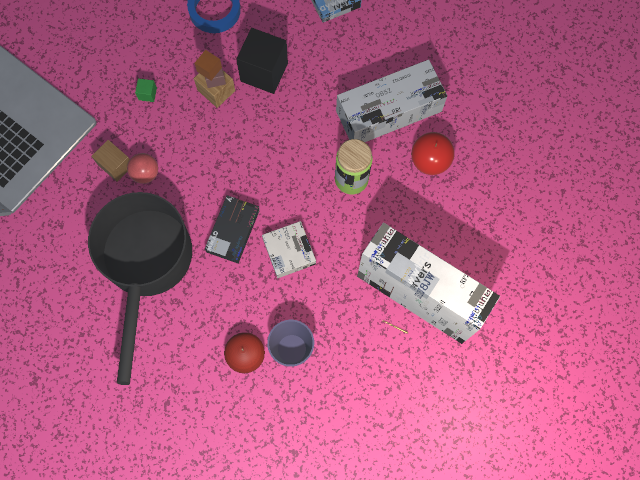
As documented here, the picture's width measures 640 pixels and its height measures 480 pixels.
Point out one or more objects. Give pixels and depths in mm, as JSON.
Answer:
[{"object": "ball", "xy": [142, 168], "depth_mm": 1480}, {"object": "box", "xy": [232, 229], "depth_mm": 1478}]

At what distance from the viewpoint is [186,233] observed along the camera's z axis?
141.4 centimetres

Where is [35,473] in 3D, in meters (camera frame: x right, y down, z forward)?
(-0.488, 0.400, 1.387)

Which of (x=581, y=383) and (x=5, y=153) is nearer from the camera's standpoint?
(x=581, y=383)

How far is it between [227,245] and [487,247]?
0.480 m

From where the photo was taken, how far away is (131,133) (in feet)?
5.107

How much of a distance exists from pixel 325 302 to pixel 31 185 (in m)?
0.592

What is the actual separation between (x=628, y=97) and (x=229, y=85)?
0.778 metres

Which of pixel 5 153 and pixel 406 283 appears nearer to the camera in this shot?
pixel 406 283

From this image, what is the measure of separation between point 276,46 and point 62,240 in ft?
1.757

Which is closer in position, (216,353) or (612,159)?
(216,353)

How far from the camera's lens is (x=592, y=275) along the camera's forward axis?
4.882 ft

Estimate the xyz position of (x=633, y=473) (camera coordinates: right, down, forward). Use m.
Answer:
(0.540, 0.402, 1.394)

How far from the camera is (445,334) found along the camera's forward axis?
1.457 meters

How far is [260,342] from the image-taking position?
55.28 inches

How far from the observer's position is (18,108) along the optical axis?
1.556 metres

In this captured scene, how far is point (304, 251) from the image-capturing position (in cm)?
146.6

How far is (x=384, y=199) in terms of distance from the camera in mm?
1525
